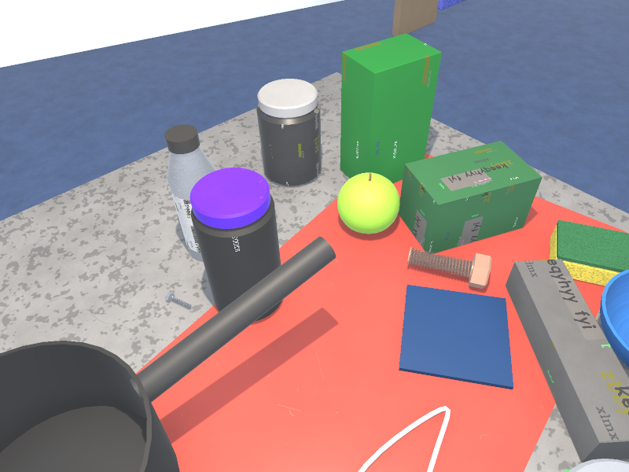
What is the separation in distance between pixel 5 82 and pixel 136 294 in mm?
2332

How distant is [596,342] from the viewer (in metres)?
0.408

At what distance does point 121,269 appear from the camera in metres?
0.531

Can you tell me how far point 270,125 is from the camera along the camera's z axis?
563mm

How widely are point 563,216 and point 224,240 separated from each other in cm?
41.1

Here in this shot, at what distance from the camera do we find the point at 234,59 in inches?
95.03

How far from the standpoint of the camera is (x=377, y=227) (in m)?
0.530

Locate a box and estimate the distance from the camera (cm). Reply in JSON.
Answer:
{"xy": [466, 196], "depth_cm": 48.9}

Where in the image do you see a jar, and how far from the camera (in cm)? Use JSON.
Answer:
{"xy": [235, 232], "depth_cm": 38.8}

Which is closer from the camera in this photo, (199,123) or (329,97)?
(329,97)

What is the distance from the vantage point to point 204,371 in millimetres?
440

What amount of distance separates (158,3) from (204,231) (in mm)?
2563

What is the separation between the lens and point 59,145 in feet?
6.245

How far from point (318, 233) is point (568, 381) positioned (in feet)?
0.954

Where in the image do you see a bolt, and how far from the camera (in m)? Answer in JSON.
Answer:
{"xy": [469, 269], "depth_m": 0.490}

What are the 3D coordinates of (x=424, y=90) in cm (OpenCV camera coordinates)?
(12.4, -16.5, 54.9)

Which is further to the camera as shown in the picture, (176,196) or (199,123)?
(199,123)

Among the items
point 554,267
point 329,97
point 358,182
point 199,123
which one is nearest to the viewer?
point 554,267

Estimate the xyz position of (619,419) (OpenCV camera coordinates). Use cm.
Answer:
(22.7, 13.6, 36.0)

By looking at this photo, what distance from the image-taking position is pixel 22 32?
235.8cm
